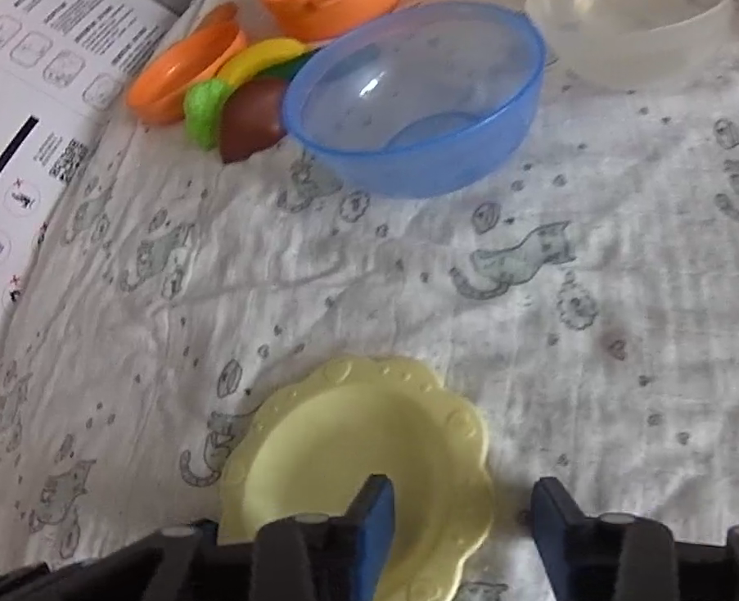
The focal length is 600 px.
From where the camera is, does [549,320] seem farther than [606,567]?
Yes

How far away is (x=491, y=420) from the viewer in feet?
0.594

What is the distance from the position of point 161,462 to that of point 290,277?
0.302 feet

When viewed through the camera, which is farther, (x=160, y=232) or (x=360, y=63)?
(x=160, y=232)

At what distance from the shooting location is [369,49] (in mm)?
255

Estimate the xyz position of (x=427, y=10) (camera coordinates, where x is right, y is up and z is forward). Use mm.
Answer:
(22, 129, 249)

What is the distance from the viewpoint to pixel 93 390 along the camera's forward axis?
27.3 centimetres

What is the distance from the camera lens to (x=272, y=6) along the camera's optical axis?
0.335 metres

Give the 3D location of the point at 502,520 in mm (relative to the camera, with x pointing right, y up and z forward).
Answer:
(37, -62, 162)

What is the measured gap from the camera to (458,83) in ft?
0.836

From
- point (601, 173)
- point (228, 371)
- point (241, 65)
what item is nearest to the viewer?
point (601, 173)

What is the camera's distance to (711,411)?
15.4 centimetres

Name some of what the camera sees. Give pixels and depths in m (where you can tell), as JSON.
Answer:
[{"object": "blue bowl", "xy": [418, 99], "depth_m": 0.264}, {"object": "clear bowl", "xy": [635, 12]}, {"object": "pale yellow scalloped plate", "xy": [349, 467]}]

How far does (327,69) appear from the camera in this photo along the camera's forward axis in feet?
0.822

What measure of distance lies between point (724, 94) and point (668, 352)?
0.123 meters

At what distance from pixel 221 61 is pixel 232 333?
19.2cm

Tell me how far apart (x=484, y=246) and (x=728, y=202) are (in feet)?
0.299

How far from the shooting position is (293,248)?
0.852ft
